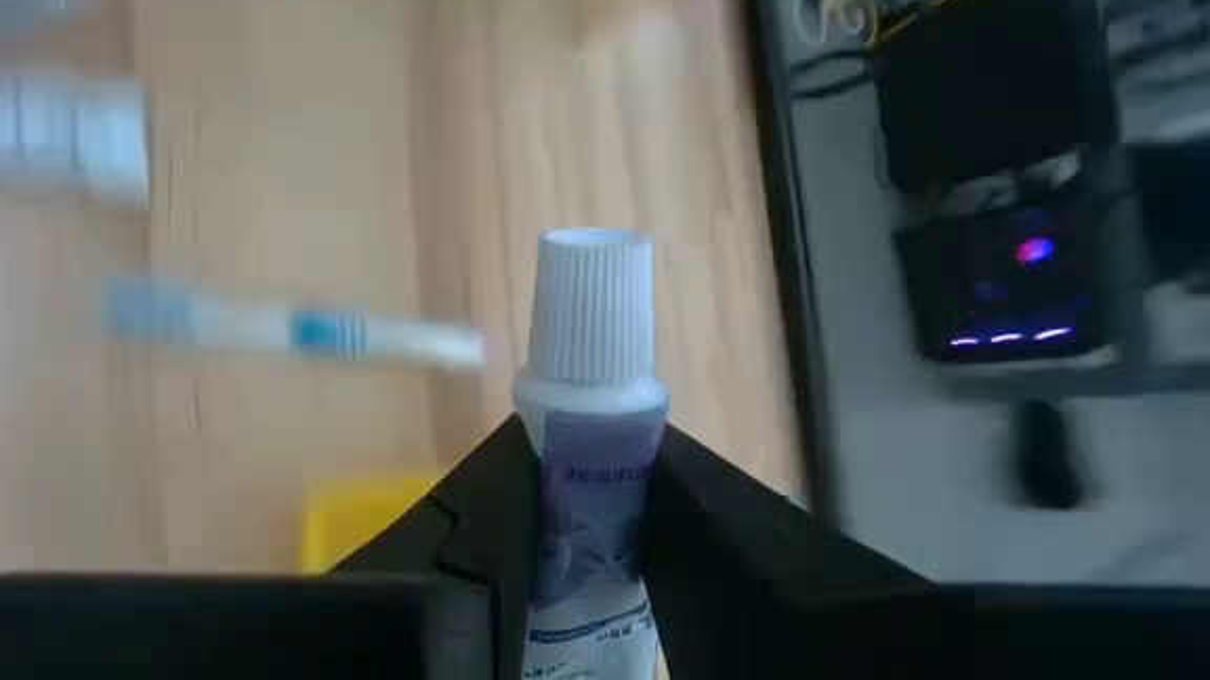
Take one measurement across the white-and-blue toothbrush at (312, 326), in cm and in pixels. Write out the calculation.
True span ≈ 15.4 cm
Edges: (106, 305), (485, 344)
Span in pixels = sqrt((485 - 106)^2 + (344 - 305)^2) = 381 px
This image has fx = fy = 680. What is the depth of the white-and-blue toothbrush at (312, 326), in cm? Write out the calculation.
Depth = focal length * true span / span in pixels = 680 * 15.4 / 381 = 27.5 cm
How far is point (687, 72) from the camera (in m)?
0.447
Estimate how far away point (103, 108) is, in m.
0.246
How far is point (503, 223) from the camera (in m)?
0.346
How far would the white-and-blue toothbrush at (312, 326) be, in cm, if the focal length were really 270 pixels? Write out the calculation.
Depth = focal length * true span / span in pixels = 270 * 15.4 / 381 = 10.9 cm
